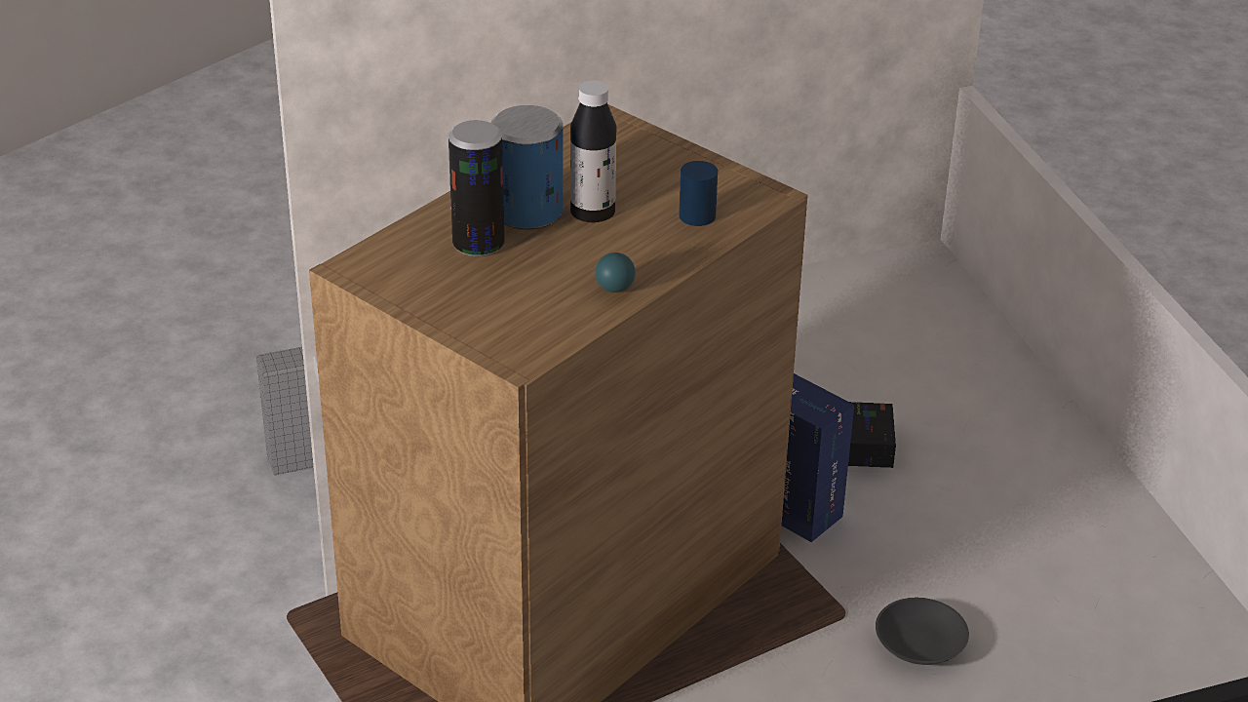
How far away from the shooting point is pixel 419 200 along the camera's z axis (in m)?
2.774

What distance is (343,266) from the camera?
213.5cm

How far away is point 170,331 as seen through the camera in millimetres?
4252

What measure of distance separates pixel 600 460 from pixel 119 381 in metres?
2.198

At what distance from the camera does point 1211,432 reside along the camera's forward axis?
8.190 feet

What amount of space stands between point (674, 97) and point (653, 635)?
2.568 ft

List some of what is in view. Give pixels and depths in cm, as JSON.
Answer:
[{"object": "can", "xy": [531, 166], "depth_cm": 214.3}, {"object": "cylinder", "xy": [698, 193], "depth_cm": 218.0}]

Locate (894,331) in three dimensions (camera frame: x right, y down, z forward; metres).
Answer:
(0.374, -0.028, 2.930)

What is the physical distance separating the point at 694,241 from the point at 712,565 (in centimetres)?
43.7

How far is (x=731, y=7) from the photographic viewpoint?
9.056 ft

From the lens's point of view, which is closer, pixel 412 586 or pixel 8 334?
pixel 412 586

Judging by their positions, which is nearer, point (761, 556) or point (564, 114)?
point (761, 556)

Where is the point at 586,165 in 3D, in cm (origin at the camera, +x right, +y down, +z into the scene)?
(-3.8, -19.0, 216.5)

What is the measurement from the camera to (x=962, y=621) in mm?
2439

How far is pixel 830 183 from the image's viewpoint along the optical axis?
298.6cm

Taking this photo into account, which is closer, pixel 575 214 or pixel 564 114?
pixel 575 214

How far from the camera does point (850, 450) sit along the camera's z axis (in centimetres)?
268.0

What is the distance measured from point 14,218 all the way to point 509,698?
8.839ft
